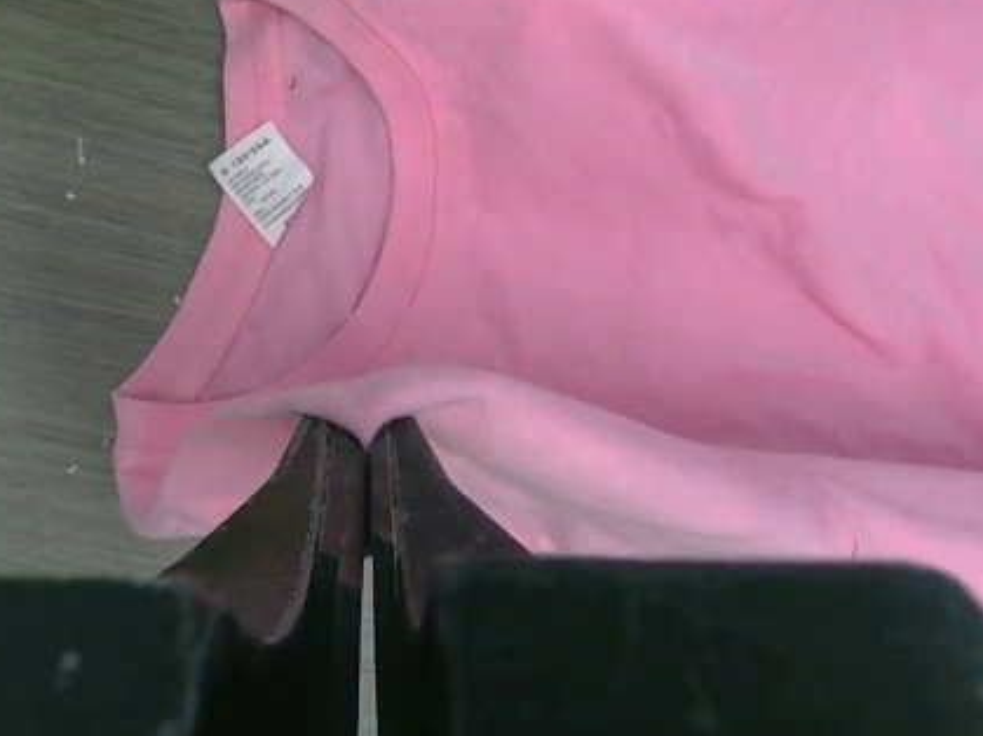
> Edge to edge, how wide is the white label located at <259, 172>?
3.1 centimeters.
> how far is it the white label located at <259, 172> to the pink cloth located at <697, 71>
17.6 centimeters.
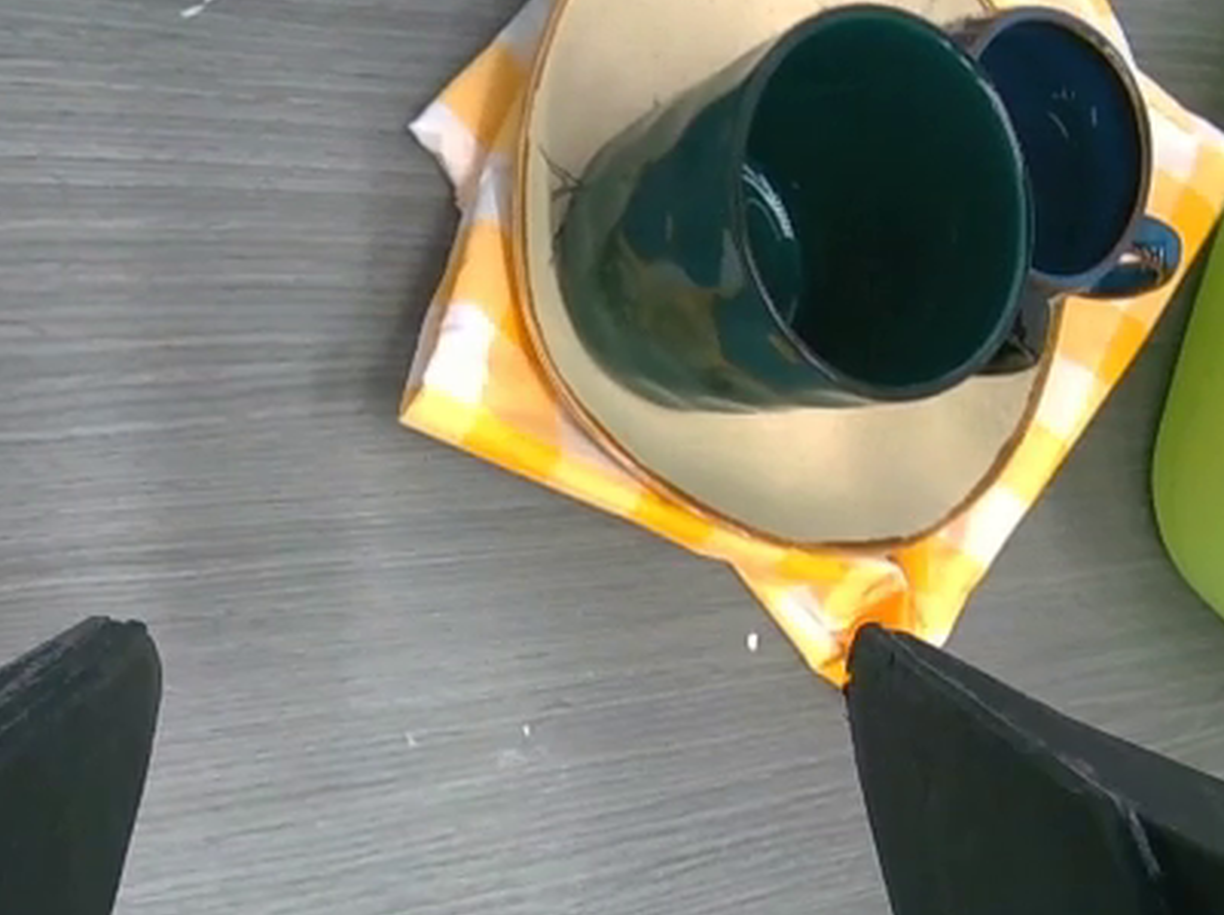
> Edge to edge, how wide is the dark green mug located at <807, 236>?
7.6 centimeters.
